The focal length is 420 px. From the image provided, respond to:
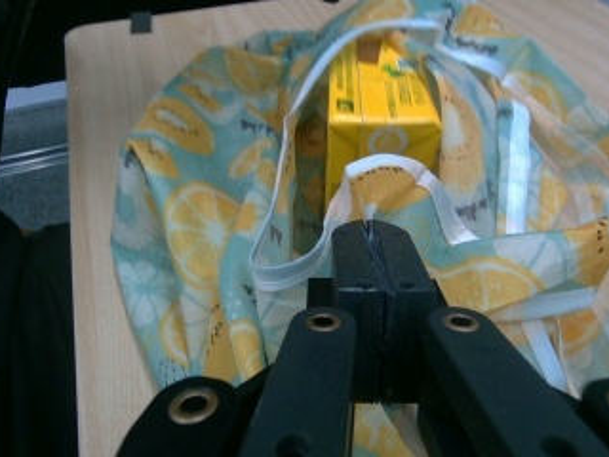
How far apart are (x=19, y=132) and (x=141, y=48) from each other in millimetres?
1193

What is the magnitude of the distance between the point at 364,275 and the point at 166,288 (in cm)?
14.4

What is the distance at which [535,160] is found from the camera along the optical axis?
0.162 m

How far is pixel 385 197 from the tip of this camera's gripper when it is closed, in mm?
25

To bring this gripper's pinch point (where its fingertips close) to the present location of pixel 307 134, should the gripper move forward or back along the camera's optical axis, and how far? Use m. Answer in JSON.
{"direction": "forward", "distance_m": 0.066}

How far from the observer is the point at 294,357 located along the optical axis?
6.2 centimetres

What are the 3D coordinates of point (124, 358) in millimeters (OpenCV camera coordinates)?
(-84, 61, 200)

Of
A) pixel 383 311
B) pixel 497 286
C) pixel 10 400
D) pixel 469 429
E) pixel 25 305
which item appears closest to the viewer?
pixel 469 429

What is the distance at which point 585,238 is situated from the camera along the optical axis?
124 mm

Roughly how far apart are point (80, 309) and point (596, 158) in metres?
0.250

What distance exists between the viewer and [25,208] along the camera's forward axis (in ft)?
3.652

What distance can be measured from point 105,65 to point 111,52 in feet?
0.086

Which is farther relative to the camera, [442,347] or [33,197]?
[33,197]

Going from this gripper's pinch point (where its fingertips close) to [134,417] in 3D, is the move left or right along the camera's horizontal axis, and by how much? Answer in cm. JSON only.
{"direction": "left", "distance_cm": 8.9}

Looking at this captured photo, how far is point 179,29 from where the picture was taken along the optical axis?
42.5 centimetres

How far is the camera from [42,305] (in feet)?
0.931

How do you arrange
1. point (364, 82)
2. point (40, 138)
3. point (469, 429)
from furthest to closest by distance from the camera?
point (40, 138) > point (364, 82) > point (469, 429)

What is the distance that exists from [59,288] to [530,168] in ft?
0.979

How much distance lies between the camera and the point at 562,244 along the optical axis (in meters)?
0.123

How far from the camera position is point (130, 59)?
1.259 feet

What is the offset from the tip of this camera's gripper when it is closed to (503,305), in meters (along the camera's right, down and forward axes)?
(0.045, 0.017, 0.012)

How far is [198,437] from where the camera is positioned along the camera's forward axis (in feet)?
0.168

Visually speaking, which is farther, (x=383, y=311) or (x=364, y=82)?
(x=364, y=82)

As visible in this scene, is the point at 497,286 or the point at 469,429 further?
the point at 497,286

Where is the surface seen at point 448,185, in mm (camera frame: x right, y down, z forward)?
(51, -15, 144)

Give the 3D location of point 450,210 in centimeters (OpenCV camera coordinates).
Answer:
(4.8, -0.6, 13.4)

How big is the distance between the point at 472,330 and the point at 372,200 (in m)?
0.066
